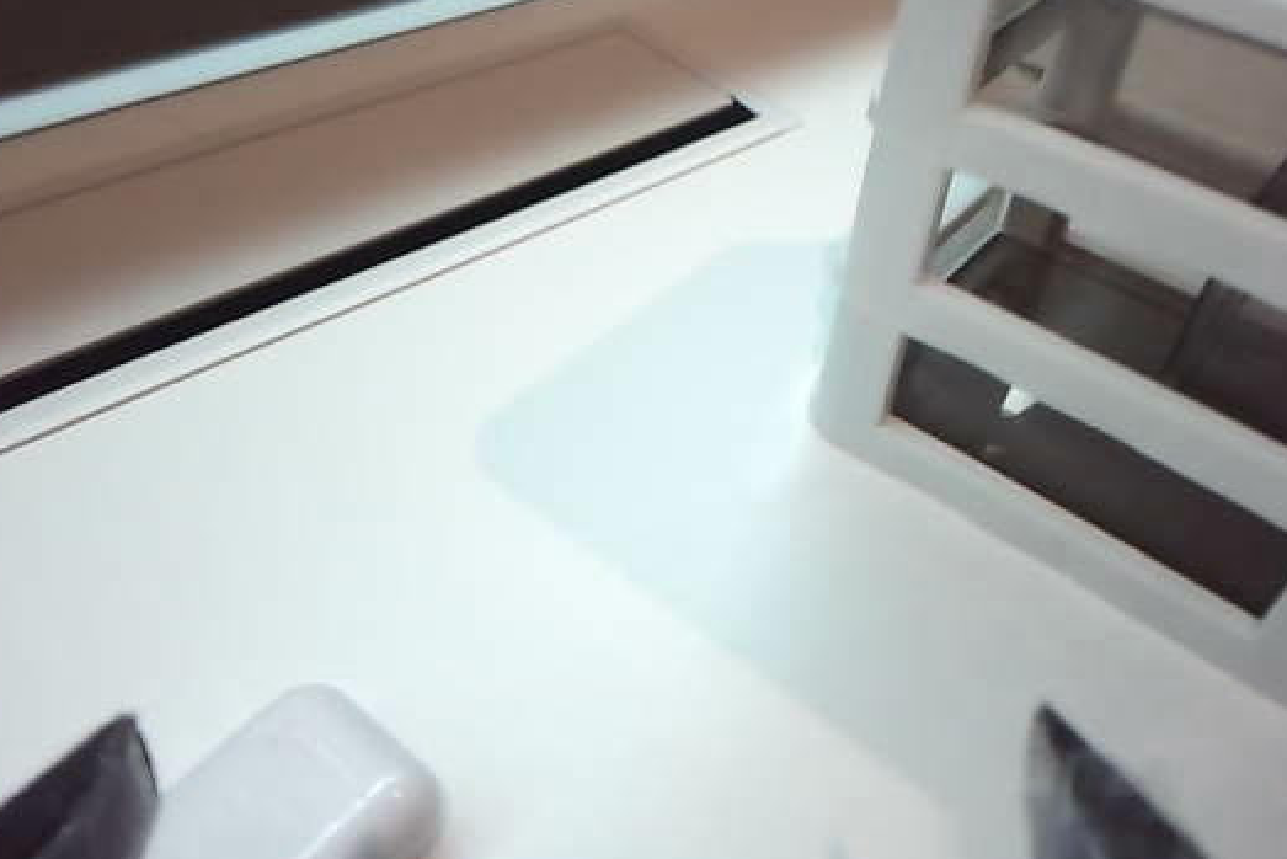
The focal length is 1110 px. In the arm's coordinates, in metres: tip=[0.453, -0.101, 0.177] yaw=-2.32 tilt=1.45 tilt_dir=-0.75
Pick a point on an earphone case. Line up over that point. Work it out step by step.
Earphone case: at (306, 808)
Going straight down, the gripper lands: below the image
Error right in the image ≈ -0.060 m
Error up in the image ≈ 0.059 m
Image right, in the arm's axes = (cos(yaw), sin(yaw)) = (cos(-2.32), sin(-2.32)) = (-0.681, -0.732)
Image up, in the arm's axes = (-sin(yaw), cos(yaw)) = (0.732, -0.681)
Move = error right · image right + error up · image up = -0.060 · (-0.681, -0.732) + 0.059 · (0.732, -0.681) = (0.084, 0.004) m
New position = tip + move = (0.453, -0.101) + (0.084, 0.004) = (0.537, -0.097) m
Distance to move = √(0.084² + 0.004²) = 0.084 m
Already lined up (within 0.02 m)? 0.084 ≥ 0.02, so no
